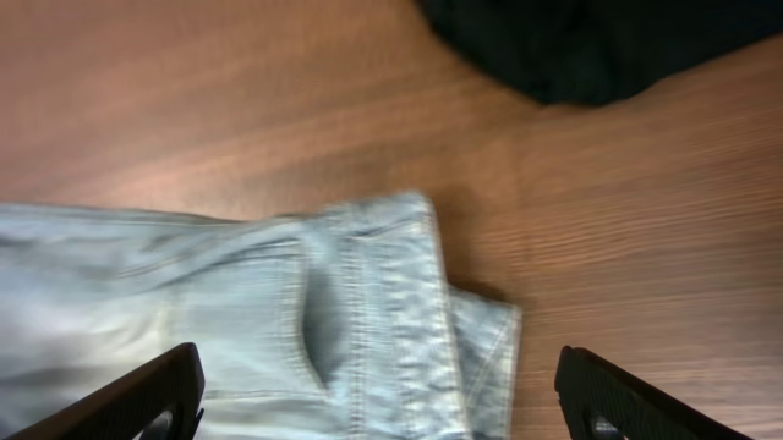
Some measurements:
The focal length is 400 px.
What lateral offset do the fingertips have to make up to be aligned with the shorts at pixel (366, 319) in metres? 0.015 to the left
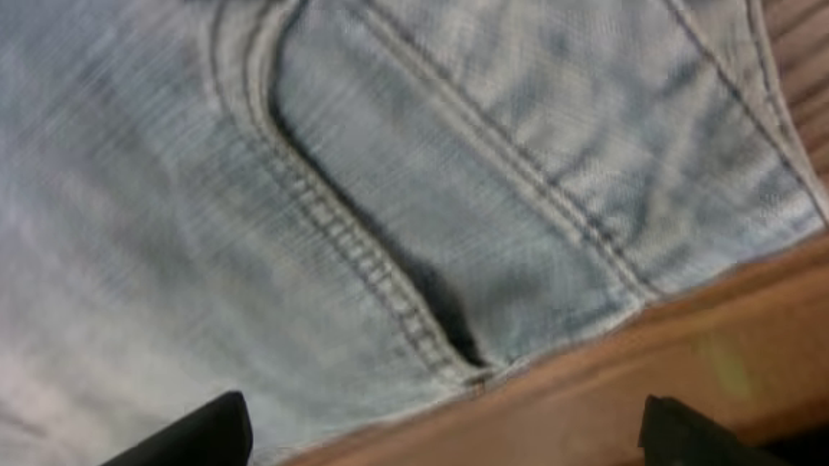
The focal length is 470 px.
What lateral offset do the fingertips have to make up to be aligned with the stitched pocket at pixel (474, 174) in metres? 0.004 to the right
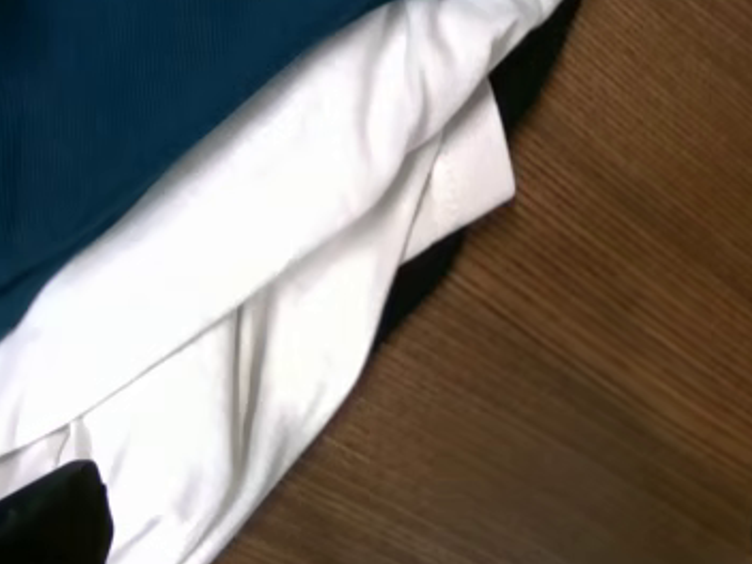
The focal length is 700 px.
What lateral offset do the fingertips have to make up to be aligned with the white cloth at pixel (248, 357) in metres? 0.047 to the left
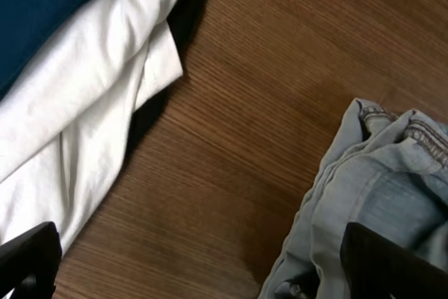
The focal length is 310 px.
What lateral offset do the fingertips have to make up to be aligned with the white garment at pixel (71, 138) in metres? 0.073 to the left
